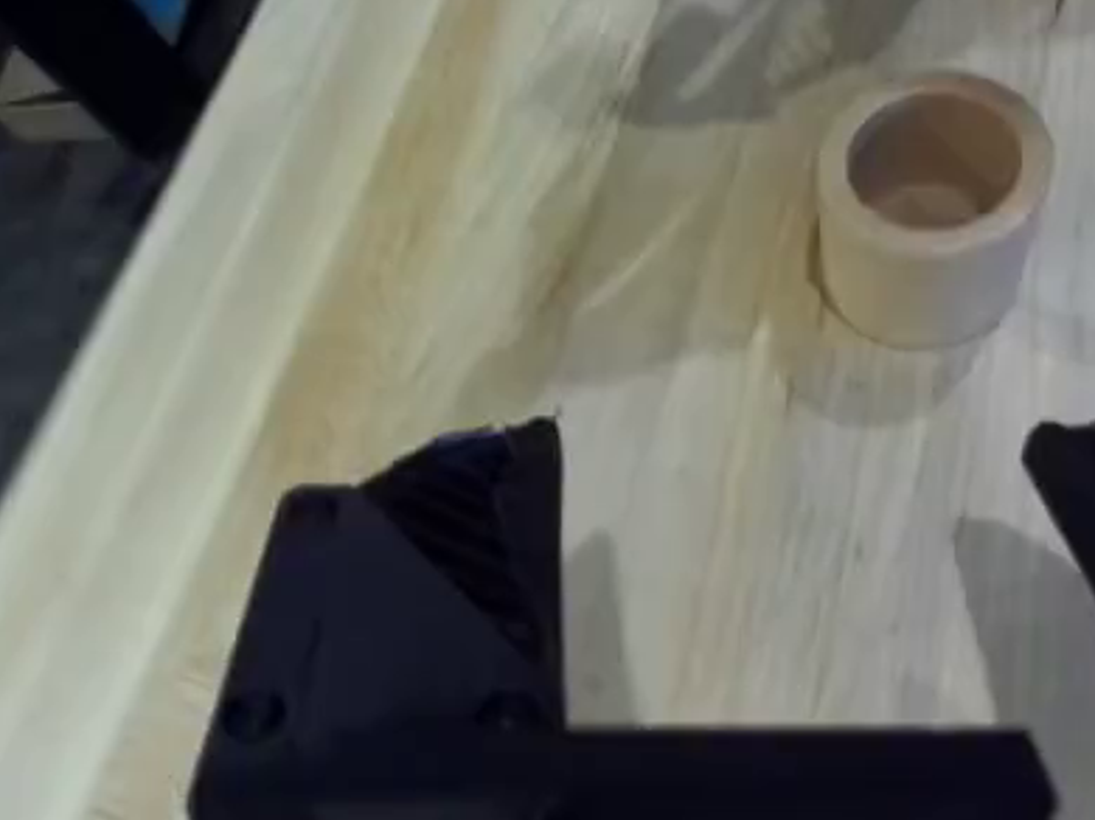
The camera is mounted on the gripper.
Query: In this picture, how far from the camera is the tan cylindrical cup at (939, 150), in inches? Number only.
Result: 12
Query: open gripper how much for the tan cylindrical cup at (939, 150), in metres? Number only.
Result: 0.05
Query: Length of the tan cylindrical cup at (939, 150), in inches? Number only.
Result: 3
